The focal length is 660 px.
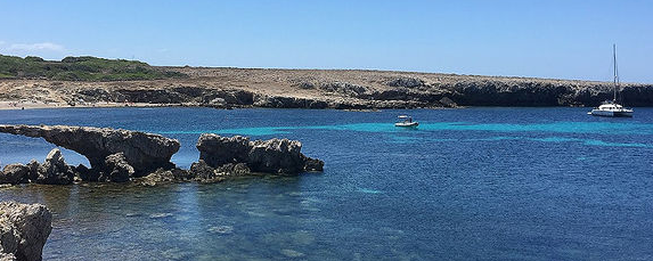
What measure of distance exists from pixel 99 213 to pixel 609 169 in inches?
1547

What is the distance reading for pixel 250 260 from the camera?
25436mm

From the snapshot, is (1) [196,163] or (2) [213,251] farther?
(1) [196,163]

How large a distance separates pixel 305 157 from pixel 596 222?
22.3 metres

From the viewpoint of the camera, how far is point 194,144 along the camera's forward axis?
66251 millimetres

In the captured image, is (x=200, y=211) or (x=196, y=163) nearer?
(x=200, y=211)

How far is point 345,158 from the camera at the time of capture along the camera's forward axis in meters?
57.3

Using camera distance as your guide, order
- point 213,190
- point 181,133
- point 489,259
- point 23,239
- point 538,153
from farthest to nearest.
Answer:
1. point 181,133
2. point 538,153
3. point 213,190
4. point 489,259
5. point 23,239

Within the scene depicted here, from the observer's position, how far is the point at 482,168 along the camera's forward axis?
5374 cm

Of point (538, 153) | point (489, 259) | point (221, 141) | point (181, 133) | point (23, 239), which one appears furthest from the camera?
point (181, 133)

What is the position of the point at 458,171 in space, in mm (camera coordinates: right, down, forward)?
(10086, 3134, 51483)

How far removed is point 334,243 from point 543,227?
10.7 meters

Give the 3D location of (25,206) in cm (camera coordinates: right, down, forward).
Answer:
(-919, 234, 1983)

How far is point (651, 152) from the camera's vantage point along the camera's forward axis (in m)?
66.3

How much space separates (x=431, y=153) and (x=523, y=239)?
34013mm

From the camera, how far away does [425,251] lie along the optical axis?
27514 mm

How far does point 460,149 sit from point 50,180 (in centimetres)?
4054

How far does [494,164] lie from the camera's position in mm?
55986

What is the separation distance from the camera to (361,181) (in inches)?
1782

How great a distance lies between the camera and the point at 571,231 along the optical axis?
31.3 metres

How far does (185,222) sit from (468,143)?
48.5m

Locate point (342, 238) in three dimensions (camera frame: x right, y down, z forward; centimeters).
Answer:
(68, 472, 2912)

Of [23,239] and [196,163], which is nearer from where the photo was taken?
[23,239]
